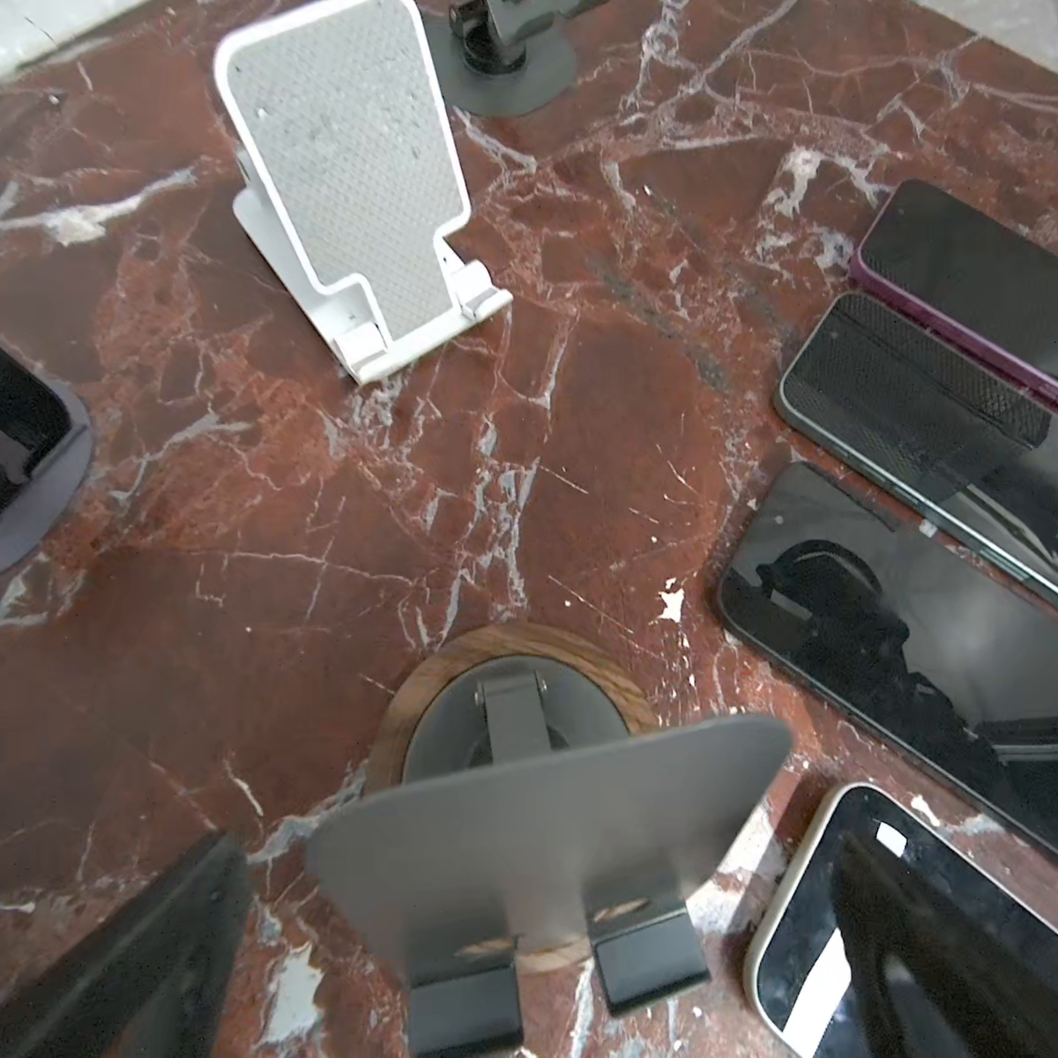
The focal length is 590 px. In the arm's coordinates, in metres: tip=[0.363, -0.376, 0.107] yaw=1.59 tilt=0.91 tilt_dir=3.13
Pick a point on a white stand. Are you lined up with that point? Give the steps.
White stand: pixel (357, 173)
Where the gripper would land if it went straight down: (536, 870)
Gap right in the image ~ -0.056 m
Gap up in the image ~ 0.186 m
Image right, in the arm's axes = (cos(yaw), sin(yaw)) = (cos(1.59), sin(1.59)) = (-0.019, 1.000)
Image up, in the arm's axes = (-sin(yaw), cos(yaw)) = (-1.000, -0.019)
Move = gap right * image right + gap up * image up = -0.056 * (-0.019, 1.000) + 0.186 * (-1.000, -0.019) = (-0.185, -0.060) m
Target = tip + move = (0.363, -0.376) + (-0.185, -0.060) = (0.178, -0.436) m
Distance to move = sqrt((-0.185)**2 + (-0.060)**2) = 0.194 m
Lined up (within 0.02 m)? 0.194 >= 0.02, so no
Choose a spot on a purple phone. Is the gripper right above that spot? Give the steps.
Purple phone: pixel (1025, 312)
Where the gripper would land if it went straight down: (536, 870)
Gap right in the image ~ 0.224 m
Gap up in the image ~ 0.200 m
Image right, in the arm's axes = (cos(yaw), sin(yaw)) = (cos(1.59), sin(1.59)) = (-0.019, 1.000)
Image up, in the arm's axes = (-sin(yaw), cos(yaw)) = (-1.000, -0.019)
Move = gap right * image right + gap up * image up = 0.224 * (-0.019, 1.000) + 0.200 * (-1.000, -0.019) = (-0.204, 0.220) m
Target = tip + move = (0.363, -0.376) + (-0.204, 0.220) = (0.159, -0.156) m
Distance to move = sqrt((-0.204)**2 + 0.220**2) = 0.300 m
Lined up (within 0.02 m)? 0.300 >= 0.02, so no
